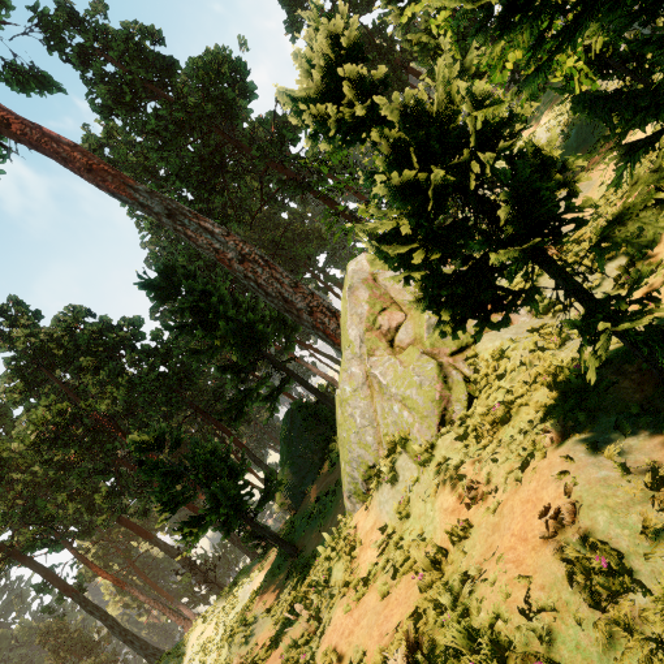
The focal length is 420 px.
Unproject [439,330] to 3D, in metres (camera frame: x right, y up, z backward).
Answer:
(1.34, 0.03, -5.08)

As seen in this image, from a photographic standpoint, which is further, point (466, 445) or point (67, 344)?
point (67, 344)

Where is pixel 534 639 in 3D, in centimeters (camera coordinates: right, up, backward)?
(197, -298, -396)

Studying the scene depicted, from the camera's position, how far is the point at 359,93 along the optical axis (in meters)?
4.12

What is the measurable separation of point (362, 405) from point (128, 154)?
1821 inches

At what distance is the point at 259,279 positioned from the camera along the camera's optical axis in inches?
696

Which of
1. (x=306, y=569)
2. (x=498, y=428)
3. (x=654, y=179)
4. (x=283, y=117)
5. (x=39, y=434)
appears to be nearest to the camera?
(x=654, y=179)

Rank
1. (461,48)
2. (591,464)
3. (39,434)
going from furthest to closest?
(39,434)
(461,48)
(591,464)

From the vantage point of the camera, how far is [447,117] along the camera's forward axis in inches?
170

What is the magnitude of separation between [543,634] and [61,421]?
112ft

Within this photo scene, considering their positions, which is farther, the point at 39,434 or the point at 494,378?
the point at 39,434

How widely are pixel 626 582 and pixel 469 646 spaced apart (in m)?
1.67

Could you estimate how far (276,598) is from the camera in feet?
55.4

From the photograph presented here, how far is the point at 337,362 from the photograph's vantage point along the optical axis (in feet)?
162

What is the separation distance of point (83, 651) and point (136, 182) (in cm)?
7235

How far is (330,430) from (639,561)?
1575 cm

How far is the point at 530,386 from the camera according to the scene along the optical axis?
7.53 meters

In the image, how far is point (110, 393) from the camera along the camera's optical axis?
104 feet

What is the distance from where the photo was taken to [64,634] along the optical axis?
197ft

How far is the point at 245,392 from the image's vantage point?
75.6 feet

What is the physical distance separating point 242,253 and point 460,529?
14090 millimetres

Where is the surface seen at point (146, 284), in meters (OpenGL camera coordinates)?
(-10.40, 2.71, -24.22)
